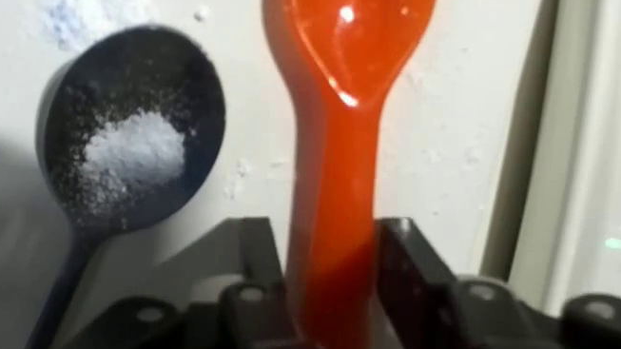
If I'm looking through this camera, how far away is point (18,309)? Tell me briefly.
=> Looks like 16.9 cm.
What's the spatial distance between point (542,127) and the dark spoon at (161,71)? Tell me briefly.
=> About 11.4 cm.
what is distance of point (592,190) to the camera
Answer in a sentence.
=> It's roughly 21.1 cm from the lens.
How far is point (71,76) to the orange spoon at (366,0)? Answer in a sentence.
=> It comes to 6.6 cm.
Checking: how far is point (261,82) from point (79,7)? Tell me briefly.
=> Estimated: 4.5 cm.
Tell me if the orange spoon at (366,0) is nearer to the camera than 29 cm.
=> yes
